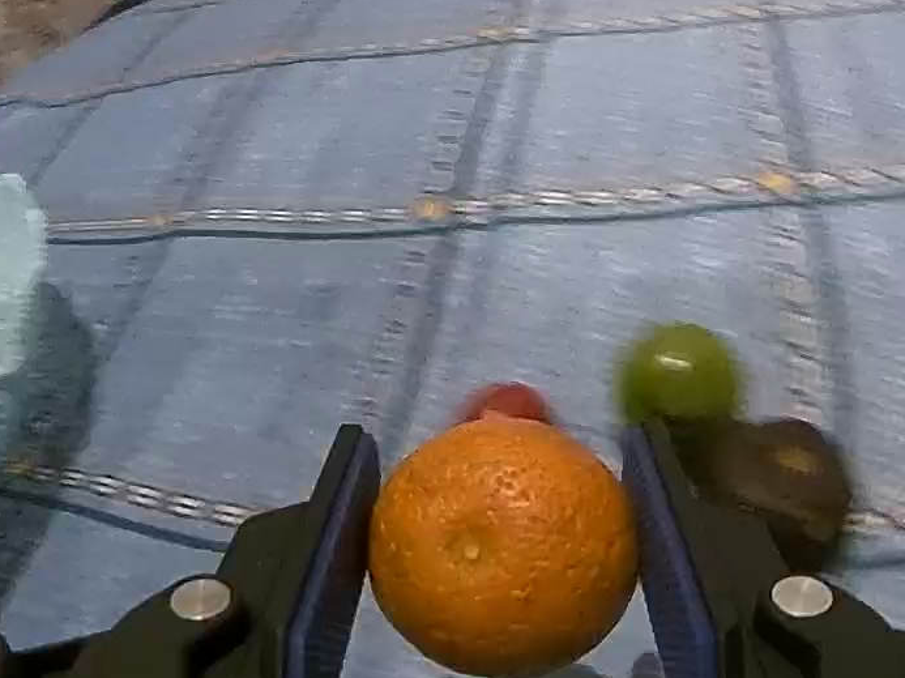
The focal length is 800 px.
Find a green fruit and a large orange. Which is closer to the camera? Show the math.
Green fruit: at (678, 371), depth ≈ 19.0 cm
Large orange: at (504, 554), depth ≈ 9.9 cm
Depths: 9.9 < 19.0
Answer: large orange
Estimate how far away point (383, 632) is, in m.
0.183
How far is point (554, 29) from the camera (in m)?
0.389
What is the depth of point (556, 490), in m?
0.104
